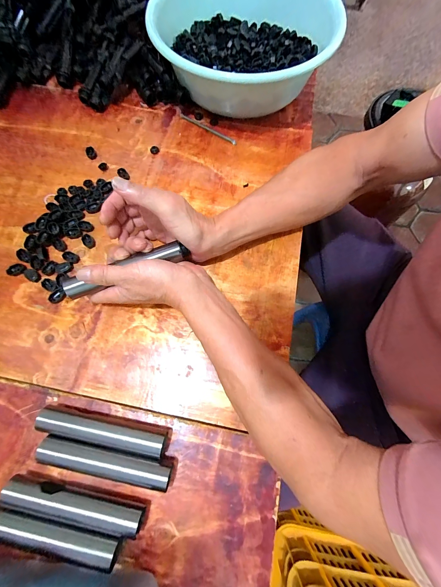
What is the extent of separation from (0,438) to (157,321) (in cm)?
21.2

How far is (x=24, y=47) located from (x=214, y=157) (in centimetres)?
39.7

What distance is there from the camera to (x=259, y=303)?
1.074 feet

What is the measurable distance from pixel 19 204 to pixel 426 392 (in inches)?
22.50

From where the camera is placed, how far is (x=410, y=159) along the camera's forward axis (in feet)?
0.874

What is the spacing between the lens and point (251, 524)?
25.2 cm

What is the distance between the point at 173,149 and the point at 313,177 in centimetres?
24.2

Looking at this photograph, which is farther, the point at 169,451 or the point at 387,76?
the point at 387,76

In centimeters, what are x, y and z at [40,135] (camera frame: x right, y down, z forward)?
(-30.6, -27.0, 41.1)

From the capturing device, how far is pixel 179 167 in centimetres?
39.7

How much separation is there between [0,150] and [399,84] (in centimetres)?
198.6

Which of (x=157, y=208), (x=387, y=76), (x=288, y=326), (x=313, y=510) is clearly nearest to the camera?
(x=313, y=510)

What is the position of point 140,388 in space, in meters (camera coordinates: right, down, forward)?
(-0.097, 0.115, 0.297)

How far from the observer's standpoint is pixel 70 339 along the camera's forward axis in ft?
1.027

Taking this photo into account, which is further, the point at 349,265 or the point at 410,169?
the point at 349,265

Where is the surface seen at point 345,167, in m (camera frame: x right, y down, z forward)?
(0.158, -0.160, 0.304)

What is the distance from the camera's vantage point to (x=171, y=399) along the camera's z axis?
29.2 cm

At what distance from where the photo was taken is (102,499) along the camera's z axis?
0.805 feet

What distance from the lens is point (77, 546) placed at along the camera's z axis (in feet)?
0.746

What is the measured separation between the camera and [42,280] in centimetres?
33.1

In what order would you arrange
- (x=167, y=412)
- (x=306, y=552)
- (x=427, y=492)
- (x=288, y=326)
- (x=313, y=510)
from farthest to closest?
(x=306, y=552) → (x=288, y=326) → (x=167, y=412) → (x=313, y=510) → (x=427, y=492)

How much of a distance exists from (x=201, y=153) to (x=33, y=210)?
279mm

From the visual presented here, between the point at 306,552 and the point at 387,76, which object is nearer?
the point at 306,552
